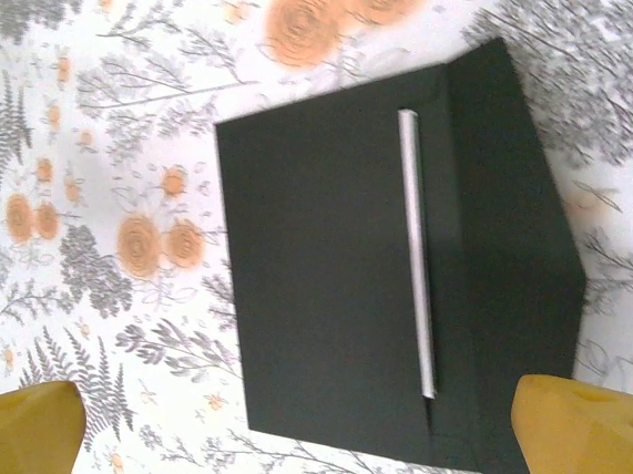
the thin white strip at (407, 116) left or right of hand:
right
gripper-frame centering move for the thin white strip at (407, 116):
right by 4.9 centimetres / up by 3.9 centimetres
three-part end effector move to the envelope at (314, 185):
right by 1.0 centimetres / up by 0.4 centimetres / forward by 13.4 centimetres
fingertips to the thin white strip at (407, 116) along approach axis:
12.0 centimetres
